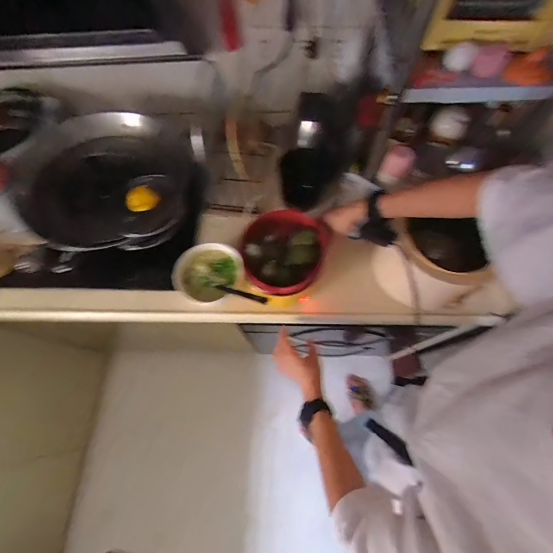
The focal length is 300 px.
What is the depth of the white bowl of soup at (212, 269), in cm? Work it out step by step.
Edges: (171, 273), (243, 273)
Real size ≈ 16.4 cm
Size in pixels = 243 − 171 = 72 px
Distance = focal length × real size ÷ size in pixels = 300 × 16.4 ÷ 72 = 68.3 cm
